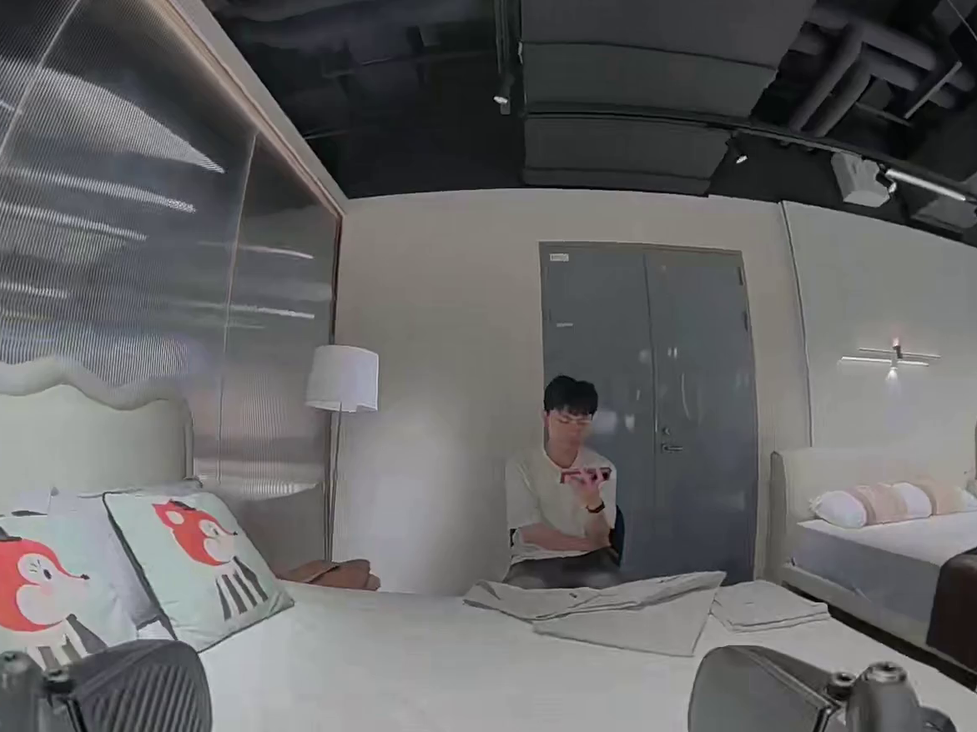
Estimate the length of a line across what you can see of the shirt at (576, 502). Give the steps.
Real size ≈ 40.1 cm
Edge pixels: (507, 504), (615, 501)
Size in the image = √((615 - 507)² + (504 - 501)²) = 108 px
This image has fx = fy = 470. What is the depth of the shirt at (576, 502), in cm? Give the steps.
Distance from the camera = focal length · real size / size in the image = 470 · 40.1 / 108 = 174.5 cm
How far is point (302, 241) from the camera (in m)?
2.611
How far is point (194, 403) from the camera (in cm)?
165.5
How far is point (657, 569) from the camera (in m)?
2.778
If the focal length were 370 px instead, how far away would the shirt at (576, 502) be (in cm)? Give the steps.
Distance from the camera = focal length · real size / size in the image = 370 · 40.1 / 108 = 137.4 cm
